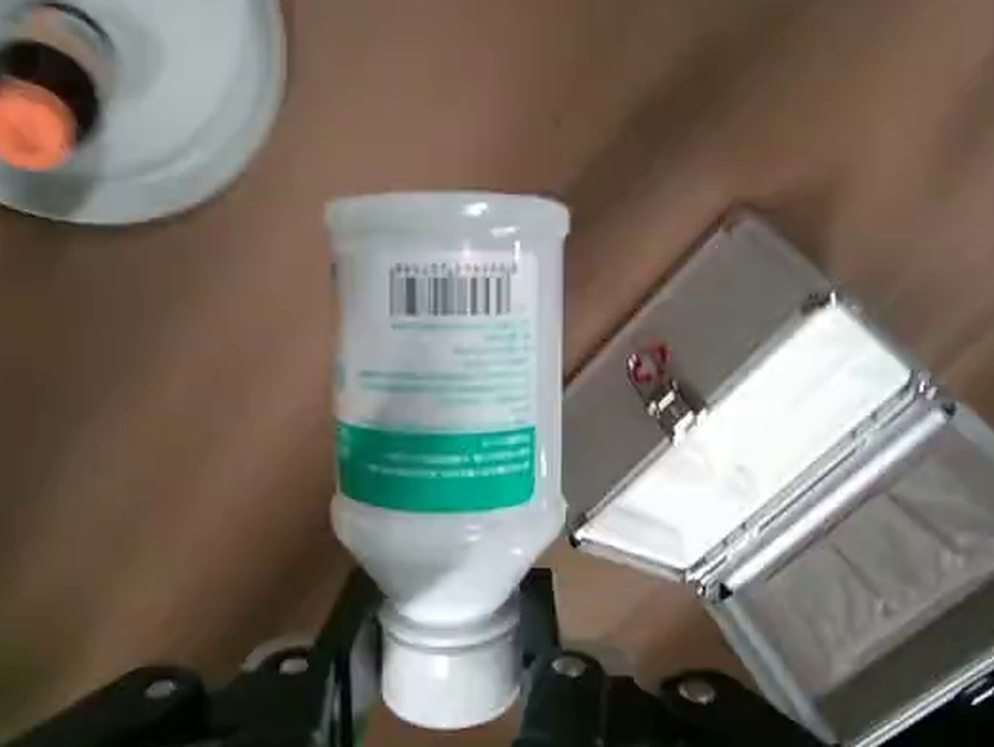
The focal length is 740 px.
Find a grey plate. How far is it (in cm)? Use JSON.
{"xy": [168, 50], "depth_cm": 35.8}
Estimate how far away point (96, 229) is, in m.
0.41
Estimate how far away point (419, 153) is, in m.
0.43
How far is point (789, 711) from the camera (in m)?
0.55
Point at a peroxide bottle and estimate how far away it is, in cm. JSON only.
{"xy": [448, 410], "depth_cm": 12.5}
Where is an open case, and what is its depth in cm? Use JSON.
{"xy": [795, 507], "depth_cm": 58.3}
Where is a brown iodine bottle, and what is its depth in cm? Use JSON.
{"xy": [33, 109], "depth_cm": 27.1}
